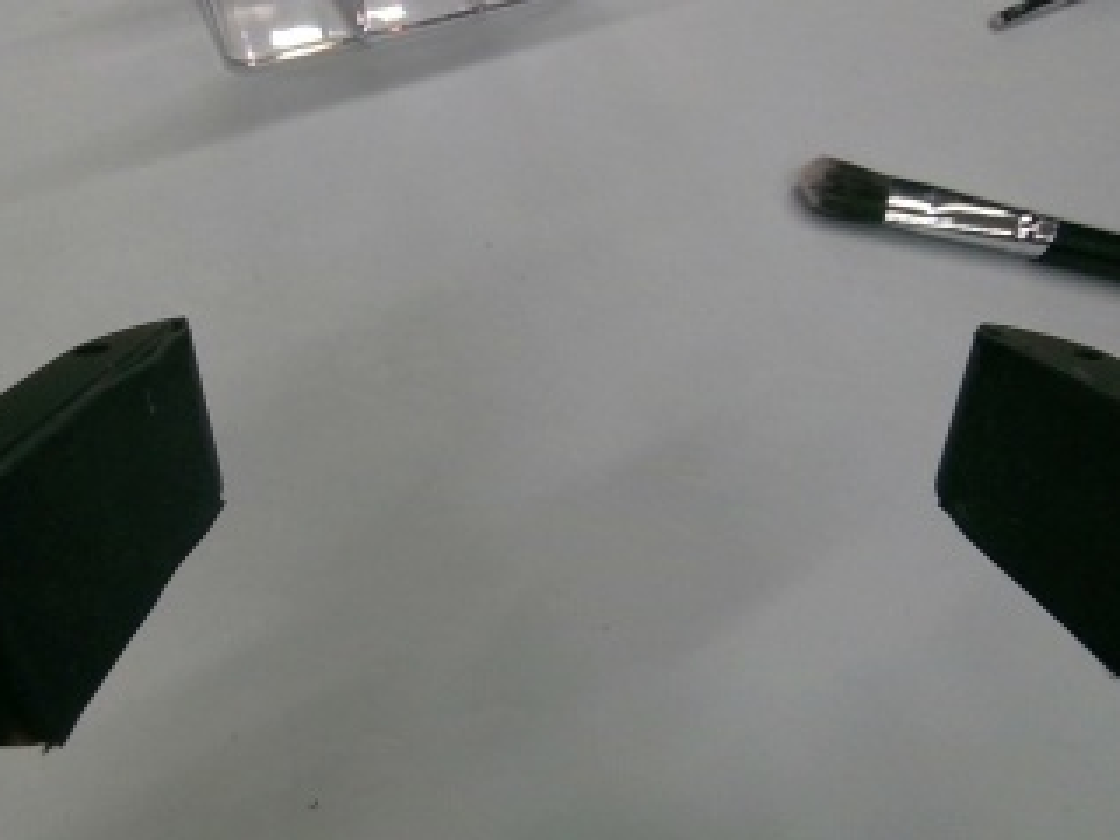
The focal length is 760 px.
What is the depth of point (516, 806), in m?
0.139
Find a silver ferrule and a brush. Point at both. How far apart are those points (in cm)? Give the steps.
Silver ferrule: at (929, 211), depth ≈ 21.8 cm
Brush: at (852, 194), depth ≈ 21.7 cm
Offset in the image plane ≈ 2.3 cm
Depth offset = 21.8 − 21.7 = 0.1 cm
Total distance = √(offset in the image plane² + depth offset²) = √(2.3² + 0.1²) = 2.3 cm
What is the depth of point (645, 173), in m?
0.223
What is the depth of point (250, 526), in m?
0.161
